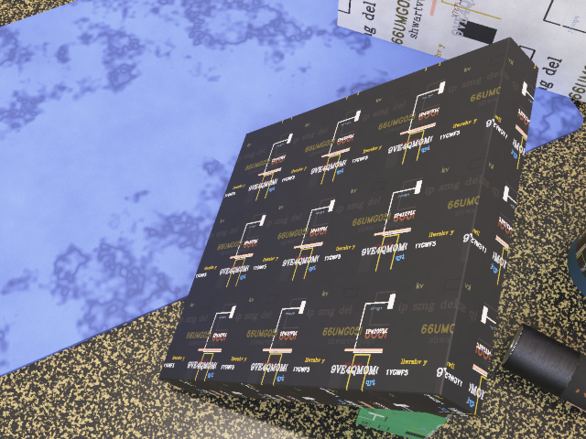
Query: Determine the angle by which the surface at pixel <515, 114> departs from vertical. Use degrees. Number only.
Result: 46
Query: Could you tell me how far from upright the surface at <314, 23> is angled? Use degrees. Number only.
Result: 90
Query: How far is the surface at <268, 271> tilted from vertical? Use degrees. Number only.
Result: 44
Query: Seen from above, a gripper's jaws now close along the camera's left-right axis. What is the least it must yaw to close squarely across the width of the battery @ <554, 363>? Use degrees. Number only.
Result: 57
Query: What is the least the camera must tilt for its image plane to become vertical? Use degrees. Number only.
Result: 65
